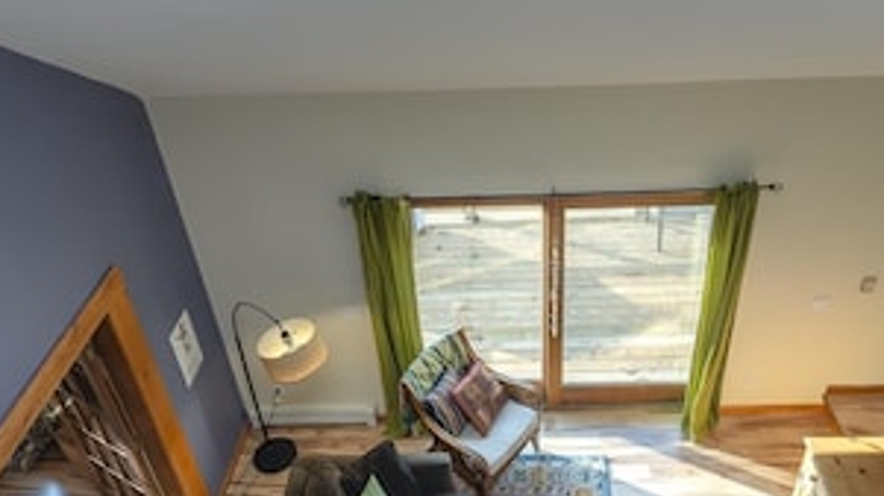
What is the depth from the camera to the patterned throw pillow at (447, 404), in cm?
387.7
